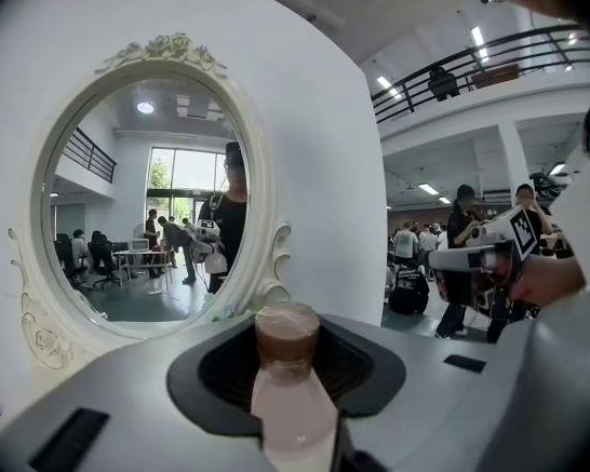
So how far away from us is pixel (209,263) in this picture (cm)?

That's 29.4cm.

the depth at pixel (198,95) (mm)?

It's 264mm away.

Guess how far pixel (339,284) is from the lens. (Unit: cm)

Around 50.4cm.

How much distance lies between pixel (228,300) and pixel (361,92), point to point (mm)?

approx 988mm

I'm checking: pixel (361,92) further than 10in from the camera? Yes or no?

yes

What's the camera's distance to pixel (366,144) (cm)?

The camera is 59.3cm from pixel (366,144).

